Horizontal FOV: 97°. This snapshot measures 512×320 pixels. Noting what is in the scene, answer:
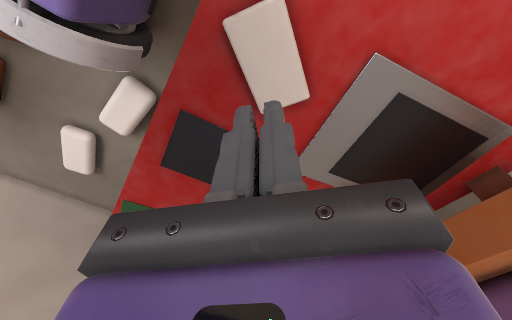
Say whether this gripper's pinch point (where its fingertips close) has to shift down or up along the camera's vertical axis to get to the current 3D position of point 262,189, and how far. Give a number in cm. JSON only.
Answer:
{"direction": "down", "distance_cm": 3.6}

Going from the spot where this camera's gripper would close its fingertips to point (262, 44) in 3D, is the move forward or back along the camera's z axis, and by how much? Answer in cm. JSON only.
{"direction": "forward", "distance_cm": 14.5}

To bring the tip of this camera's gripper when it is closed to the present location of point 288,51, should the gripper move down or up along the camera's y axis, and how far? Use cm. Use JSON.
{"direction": "up", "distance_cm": 11.8}

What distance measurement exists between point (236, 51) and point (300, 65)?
8.9cm

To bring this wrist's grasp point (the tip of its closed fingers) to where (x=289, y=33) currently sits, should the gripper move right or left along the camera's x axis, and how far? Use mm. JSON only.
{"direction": "right", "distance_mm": 39}

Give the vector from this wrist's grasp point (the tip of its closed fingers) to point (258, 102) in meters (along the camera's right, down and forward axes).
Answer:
(0.000, -0.063, 0.197)

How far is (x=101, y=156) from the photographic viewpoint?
1097 mm

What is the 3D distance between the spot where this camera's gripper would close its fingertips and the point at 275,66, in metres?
0.19

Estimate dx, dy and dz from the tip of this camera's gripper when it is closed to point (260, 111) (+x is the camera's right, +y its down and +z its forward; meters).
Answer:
(0.003, -0.051, 0.208)

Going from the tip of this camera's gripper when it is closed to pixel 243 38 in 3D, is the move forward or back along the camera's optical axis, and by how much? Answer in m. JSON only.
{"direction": "forward", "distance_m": 0.141}

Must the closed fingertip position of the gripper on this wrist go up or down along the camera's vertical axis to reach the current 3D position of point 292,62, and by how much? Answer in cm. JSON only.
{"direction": "up", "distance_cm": 10.7}

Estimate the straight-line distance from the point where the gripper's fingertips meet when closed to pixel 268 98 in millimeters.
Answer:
204

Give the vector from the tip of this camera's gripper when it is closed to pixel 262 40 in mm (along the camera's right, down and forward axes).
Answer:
(5, -129, 142)

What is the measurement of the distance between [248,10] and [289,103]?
13.3cm

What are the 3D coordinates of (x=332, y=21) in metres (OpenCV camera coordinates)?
(0.097, -0.176, 0.290)

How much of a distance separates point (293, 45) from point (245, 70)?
0.07 m

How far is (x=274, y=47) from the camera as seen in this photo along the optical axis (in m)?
0.30

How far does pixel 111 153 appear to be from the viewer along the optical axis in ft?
3.56

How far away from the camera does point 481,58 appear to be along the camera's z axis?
1.030ft

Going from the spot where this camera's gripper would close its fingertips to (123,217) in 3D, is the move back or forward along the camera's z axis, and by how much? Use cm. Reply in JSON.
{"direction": "back", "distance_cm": 7.7}
